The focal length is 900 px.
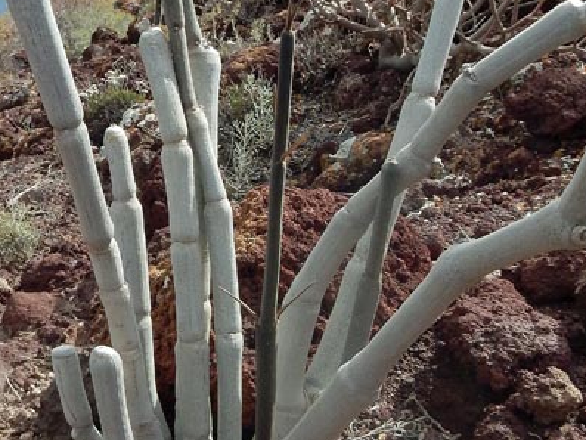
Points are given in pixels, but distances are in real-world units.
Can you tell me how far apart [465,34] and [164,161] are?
3.51 m

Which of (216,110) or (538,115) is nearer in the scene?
(216,110)

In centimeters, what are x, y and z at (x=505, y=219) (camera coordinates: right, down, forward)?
(81, -1, 351)

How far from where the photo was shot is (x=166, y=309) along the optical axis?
276 centimetres

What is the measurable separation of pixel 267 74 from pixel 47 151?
5.36 ft

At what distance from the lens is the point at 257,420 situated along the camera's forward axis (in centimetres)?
203

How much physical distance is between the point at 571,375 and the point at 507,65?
4.02ft

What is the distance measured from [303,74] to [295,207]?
2704 mm

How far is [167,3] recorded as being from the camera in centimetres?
215

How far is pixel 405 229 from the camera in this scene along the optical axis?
10.3 ft

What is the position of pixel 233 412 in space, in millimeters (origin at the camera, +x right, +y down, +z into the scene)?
(-151, 486, 2302)

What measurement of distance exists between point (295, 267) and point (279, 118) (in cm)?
119

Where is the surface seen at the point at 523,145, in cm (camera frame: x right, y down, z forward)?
(101, -33, 404)

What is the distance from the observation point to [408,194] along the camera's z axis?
379 cm

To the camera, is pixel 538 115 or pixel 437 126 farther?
pixel 538 115

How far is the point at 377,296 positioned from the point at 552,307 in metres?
1.07

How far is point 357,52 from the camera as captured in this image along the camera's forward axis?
18.4 ft

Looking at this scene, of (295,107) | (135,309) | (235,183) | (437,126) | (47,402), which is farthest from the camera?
(295,107)

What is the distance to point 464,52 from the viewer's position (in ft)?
15.6

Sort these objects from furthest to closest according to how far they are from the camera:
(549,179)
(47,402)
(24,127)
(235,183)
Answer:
(24,127) > (235,183) > (549,179) > (47,402)

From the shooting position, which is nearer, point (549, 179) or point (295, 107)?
point (549, 179)

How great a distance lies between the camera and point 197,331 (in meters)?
2.27

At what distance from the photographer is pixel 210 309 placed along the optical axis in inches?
92.4
